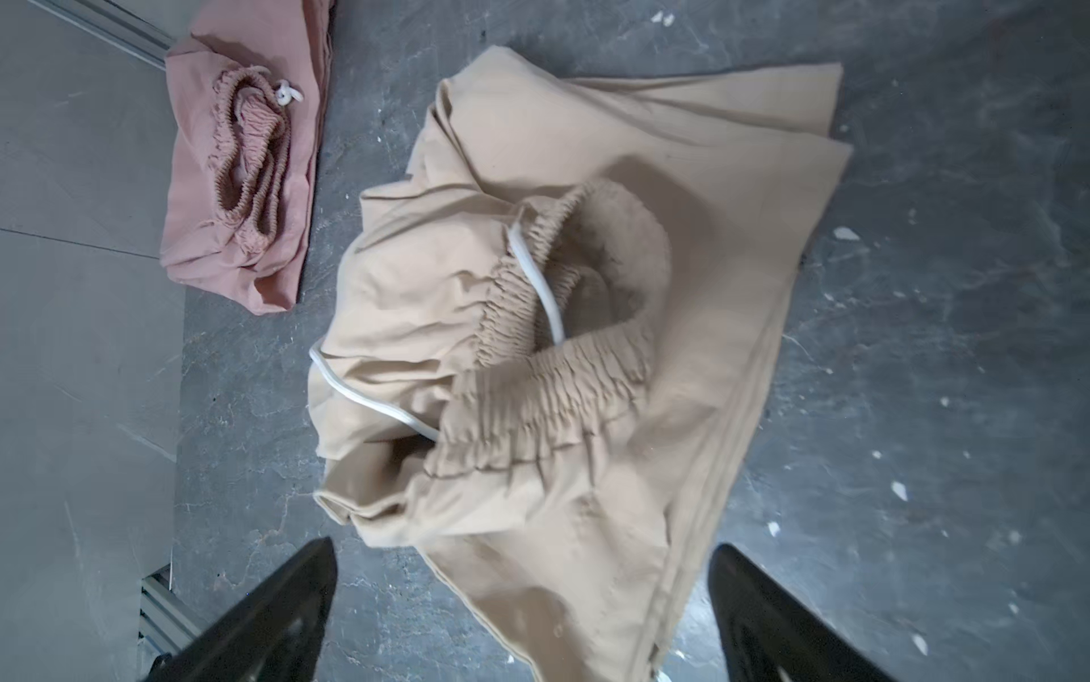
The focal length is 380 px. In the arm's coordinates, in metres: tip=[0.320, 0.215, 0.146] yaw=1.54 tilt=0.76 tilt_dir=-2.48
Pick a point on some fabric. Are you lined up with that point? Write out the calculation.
Fabric: pixel (667, 183)
Where the gripper would land if lowered straight down: (641, 464)
Offset right in the image ≈ 0.017 m
Offset up in the image ≈ 0.139 m
Image right, in the arm's axes = (cos(yaw), sin(yaw)) = (cos(1.54), sin(1.54)) = (0.031, 1.000)
Image up, in the arm's axes = (-sin(yaw), cos(yaw)) = (-1.000, 0.031)
Move = offset right * image right + offset up * image up = 0.017 * (0.031, 1.000) + 0.139 * (-1.000, 0.031) = (-0.138, 0.021) m
Target = tip + move = (0.320, 0.215) + (-0.138, 0.021) = (0.182, 0.236) m
Length of the move = sqrt((-0.138)^2 + 0.021^2) = 0.140 m
Lined up (within 0.02 m)? 0.140 >= 0.02, so no
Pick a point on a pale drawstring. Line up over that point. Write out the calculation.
Pale drawstring: pixel (520, 249)
Where the gripper would land if lowered straight down: (641, 464)
Offset right in the image ≈ -0.031 m
Offset up in the image ≈ 0.091 m
Image right, in the arm's axes = (cos(yaw), sin(yaw)) = (cos(1.54), sin(1.54)) = (0.031, 1.000)
Image up, in the arm's axes = (-sin(yaw), cos(yaw)) = (-1.000, 0.031)
Move = offset right * image right + offset up * image up = -0.031 * (0.031, 1.000) + 0.091 * (-1.000, 0.031) = (-0.092, -0.028) m
Target = tip + move = (0.320, 0.215) + (-0.092, -0.028) = (0.228, 0.187) m
Length of the move = sqrt((-0.092)^2 + (-0.028)^2) = 0.096 m
Lined up before moving (within 0.02 m)? 0.096 >= 0.02, so no
